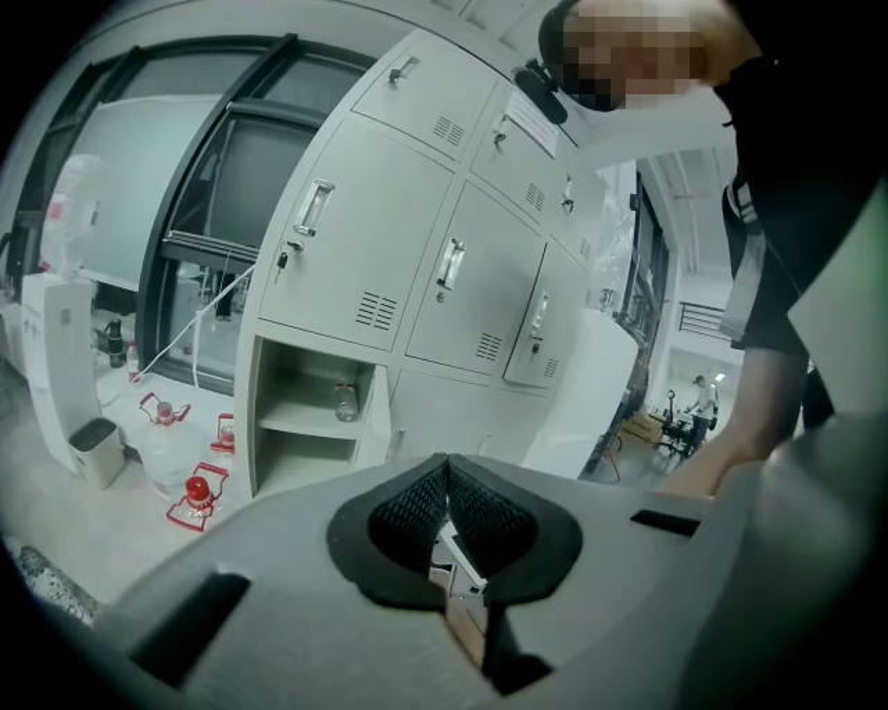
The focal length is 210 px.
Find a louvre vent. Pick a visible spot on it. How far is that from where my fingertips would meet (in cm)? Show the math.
Where the fingertips would meet: at (457, 447), depth ≈ 11.0 cm
Louvre vent: at (378, 309), depth ≈ 39.6 cm
Ahead = object depth - fingertip depth = 39.6 - 11.0 = 28.6 cm
Right of the fingertips ≈ -13.5 cm
Down from the fingertips ≈ -13.5 cm
Total distance = √(ahead² + right² + down²) = √(28.6² + (-13.5)² + (-13.5)²) = 34.4 cm
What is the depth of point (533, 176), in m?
0.472
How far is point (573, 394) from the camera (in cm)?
72.9
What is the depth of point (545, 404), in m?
0.721
